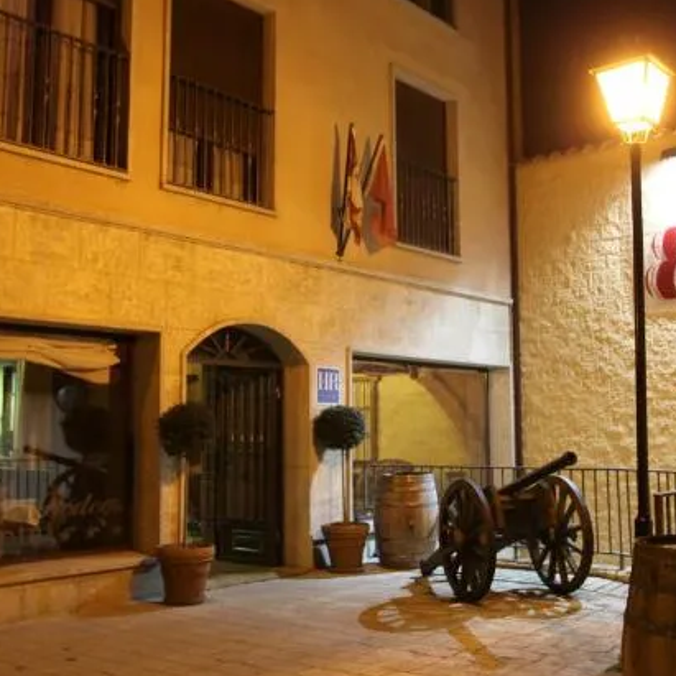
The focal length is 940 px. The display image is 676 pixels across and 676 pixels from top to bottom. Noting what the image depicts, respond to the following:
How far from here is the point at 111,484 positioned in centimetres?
853

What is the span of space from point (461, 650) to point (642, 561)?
2.71 m

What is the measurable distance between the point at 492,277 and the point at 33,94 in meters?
6.70

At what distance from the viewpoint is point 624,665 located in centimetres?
382

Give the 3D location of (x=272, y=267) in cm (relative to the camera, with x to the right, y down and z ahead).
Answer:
(-67, -72, 960)

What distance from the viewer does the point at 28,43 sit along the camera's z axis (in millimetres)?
8151

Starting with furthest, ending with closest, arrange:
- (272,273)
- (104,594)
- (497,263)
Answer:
(497,263) → (272,273) → (104,594)

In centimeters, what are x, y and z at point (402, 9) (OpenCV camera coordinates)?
(80, -411, 1164)

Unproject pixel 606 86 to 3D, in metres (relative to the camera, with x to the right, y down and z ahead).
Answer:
(1.74, -1.64, 6.04)

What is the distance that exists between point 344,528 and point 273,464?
104 cm

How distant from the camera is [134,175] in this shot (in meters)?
8.47

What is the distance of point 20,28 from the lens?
26.5 ft

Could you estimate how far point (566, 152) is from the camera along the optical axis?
41.4 feet

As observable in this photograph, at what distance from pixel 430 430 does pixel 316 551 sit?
5.39m

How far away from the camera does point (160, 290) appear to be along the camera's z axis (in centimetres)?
852

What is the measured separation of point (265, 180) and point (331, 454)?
9.78 ft

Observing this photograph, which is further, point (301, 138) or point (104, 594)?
point (301, 138)

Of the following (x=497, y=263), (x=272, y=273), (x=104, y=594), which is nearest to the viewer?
(x=104, y=594)

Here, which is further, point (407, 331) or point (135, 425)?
point (407, 331)

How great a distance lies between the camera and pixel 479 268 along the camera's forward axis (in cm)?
1252

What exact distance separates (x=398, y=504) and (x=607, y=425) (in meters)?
3.71

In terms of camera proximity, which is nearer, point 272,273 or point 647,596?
point 647,596

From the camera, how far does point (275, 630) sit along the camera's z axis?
6943 millimetres
